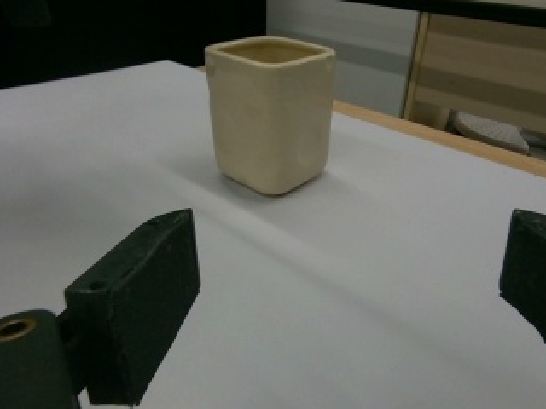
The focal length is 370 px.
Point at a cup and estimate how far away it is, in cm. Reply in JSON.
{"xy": [272, 109], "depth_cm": 25.6}
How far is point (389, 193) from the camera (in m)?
0.323
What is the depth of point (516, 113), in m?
1.304
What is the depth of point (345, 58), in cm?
157.5
